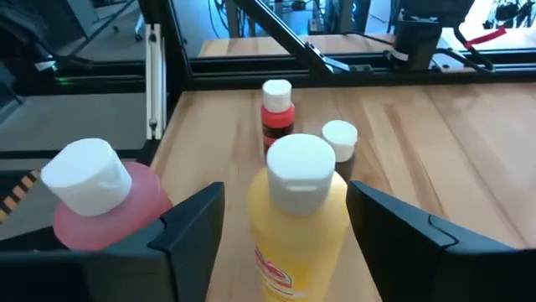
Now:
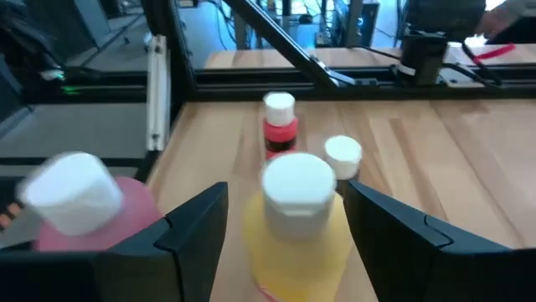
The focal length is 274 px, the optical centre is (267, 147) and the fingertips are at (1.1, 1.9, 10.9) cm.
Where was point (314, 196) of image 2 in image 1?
[317, 173]
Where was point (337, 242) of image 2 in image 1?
[335, 216]
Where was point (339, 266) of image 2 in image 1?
[337, 240]
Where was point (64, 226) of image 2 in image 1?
[79, 207]
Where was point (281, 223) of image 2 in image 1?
[286, 198]
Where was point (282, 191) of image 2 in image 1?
[287, 169]
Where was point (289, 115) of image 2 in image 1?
[286, 102]
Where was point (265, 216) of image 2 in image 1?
[270, 192]
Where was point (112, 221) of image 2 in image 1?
[125, 203]
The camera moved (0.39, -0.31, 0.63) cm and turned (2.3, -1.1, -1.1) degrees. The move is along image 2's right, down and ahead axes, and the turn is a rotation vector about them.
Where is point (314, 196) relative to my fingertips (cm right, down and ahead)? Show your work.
Same point in image 1: (317, 173)
Lens distortion: small
Without the rotation = (317, 173) rotated by (-2.3, 1.1, 1.1) degrees = (322, 185)
Disparity in y = 185 - 196 = -11 px
Pixels from centre = 185 - 147 = 38 px
Depth = (focal length × move down - pixels from centre × move ahead) / disparity = (274 × (-0.31) - 38 × 0.63) / (-11) = (-84.94 - 23.94) / (-11) = -108.88 / (-11) = 9.9 cm
Right of the camera = (x - centre x) × depth / focal length = (314 - 267) × 9.9 / 274 = 1.7 cm
Down from the camera = (y - centre y) × depth / focal length = (196 - 147) × 9.9 / 274 = 1.8 cm
From the fingertips = (right, down, depth) - fingertips = (1.7, 1.8, 9.9) - (1.1, 1.9, 10.9) = (0.6, -0.1, -1.0) cm
Would closing now pinch that exact spot? yes
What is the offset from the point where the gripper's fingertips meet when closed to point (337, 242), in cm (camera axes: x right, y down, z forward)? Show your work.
Same point in image 1: (335, 216)
Lens distortion: small
Without the rotation = (335, 216) rotated by (-2.3, 1.1, 1.1) degrees = (340, 230)
Disparity in y = 230 - 242 = -12 px
Pixels from centre = 230 - 147 = 83 px
Depth = (focal length × move down - pixels from centre × move ahead) / disparity = (274 × (-0.31) - 83 × 0.63) / (-12) = (-84.94 - 52.29) / (-12) = -137.23 / (-12) = 11.4 cm
Right of the camera = (x - centre x) × depth / focal length = (337 - 267) × 11.4 / 274 = 2.9 cm
Down from the camera = (y - centre y) × depth / focal length = (242 - 147) × 11.4 / 274 = 4.0 cm
From the fingertips = (right, down, depth) - fingertips = (2.9, 4.0, 11.4) - (1.1, 1.9, 10.9) = (1.8, 2.1, 0.5) cm
Would closing now pinch that exact spot? no
